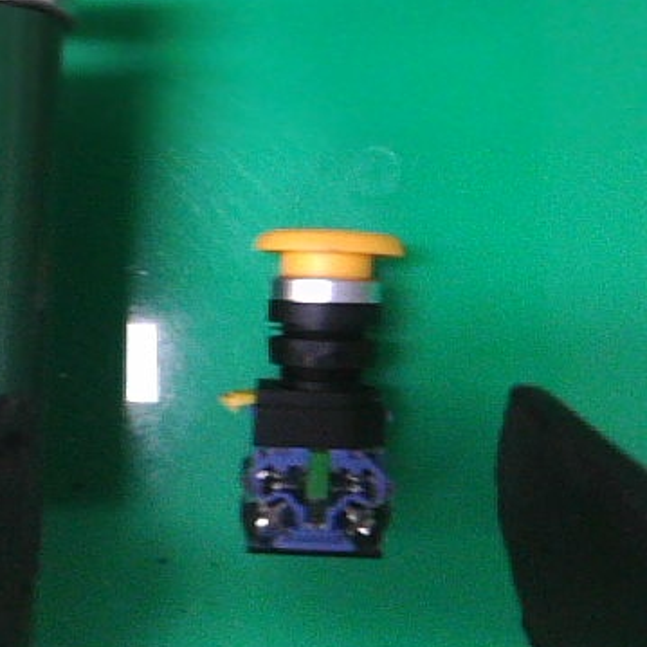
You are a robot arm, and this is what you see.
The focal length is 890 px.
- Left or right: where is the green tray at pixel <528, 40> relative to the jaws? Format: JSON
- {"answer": "right"}
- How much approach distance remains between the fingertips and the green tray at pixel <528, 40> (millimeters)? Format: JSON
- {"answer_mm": 176}
